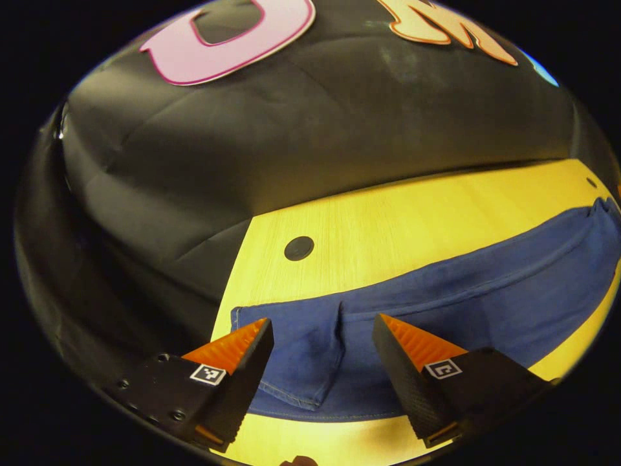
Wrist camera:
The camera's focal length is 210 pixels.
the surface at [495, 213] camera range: 24 cm
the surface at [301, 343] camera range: 21 cm
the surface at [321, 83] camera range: 22 cm
